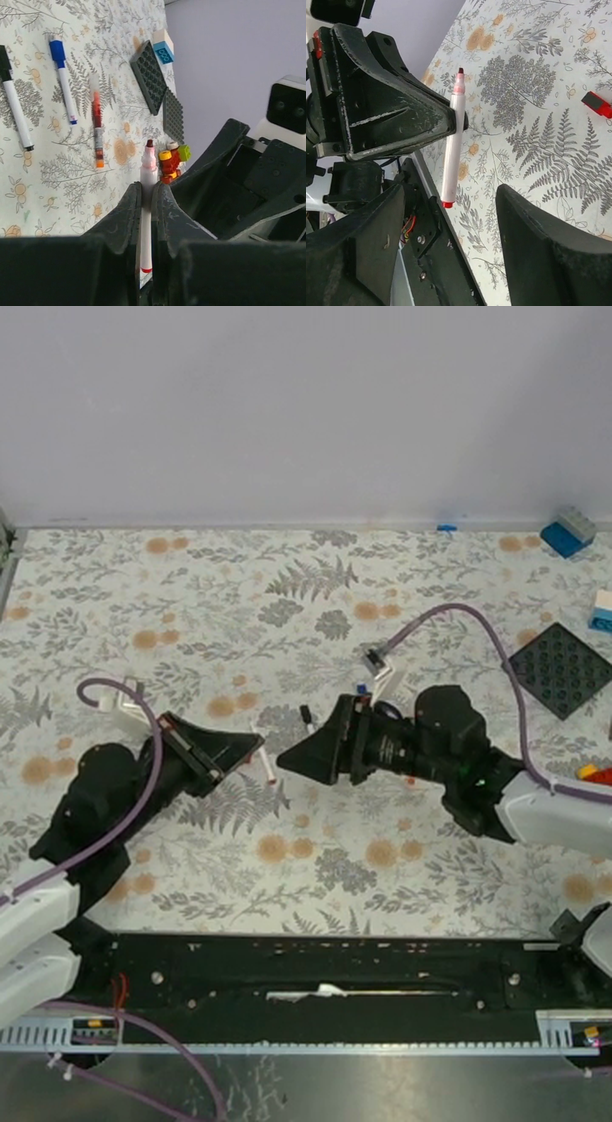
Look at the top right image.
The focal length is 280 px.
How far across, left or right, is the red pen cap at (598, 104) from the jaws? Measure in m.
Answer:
0.142 m to the right
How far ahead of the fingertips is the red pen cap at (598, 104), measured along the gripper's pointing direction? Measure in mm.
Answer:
about 124 mm
